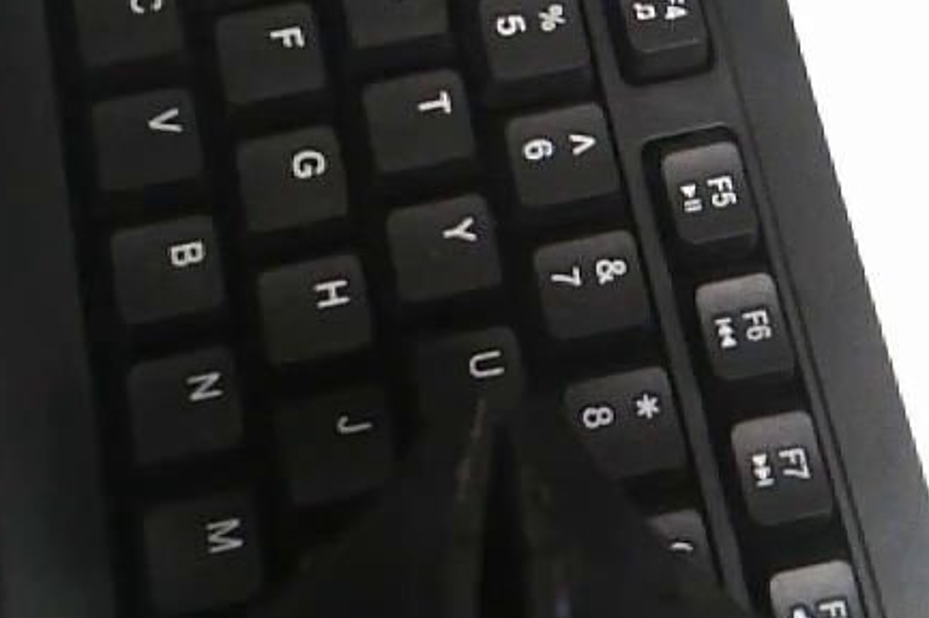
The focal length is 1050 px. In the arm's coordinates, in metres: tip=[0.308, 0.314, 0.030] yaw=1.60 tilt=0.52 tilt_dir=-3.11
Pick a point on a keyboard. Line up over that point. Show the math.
Keyboard: pixel (303, 110)
Going straight down, the gripper lands at: (493, 508)
Error right in the picture ≈ -0.028 m
Error up in the picture ≈ 0.055 m
Picture right, in the arm's axes = (cos(yaw), sin(yaw)) = (cos(1.60), sin(1.60)) = (-0.029, 1.000)
Picture up, in the arm's axes = (-sin(yaw), cos(yaw)) = (-1.000, -0.029)
Move = error right × picture right + error up × picture up = -0.028 × (-0.029, 1.000) + 0.055 × (-1.000, -0.029) = (-0.054, -0.030) m
Goal = tip + move = (0.308, 0.314) + (-0.054, -0.030) = (0.254, 0.284) m
Length of the move = √((-0.054)² + (-0.030)²) = 0.062 m
Lined up to begin with (within 0.02 m)? 0.062 ≥ 0.02, so no
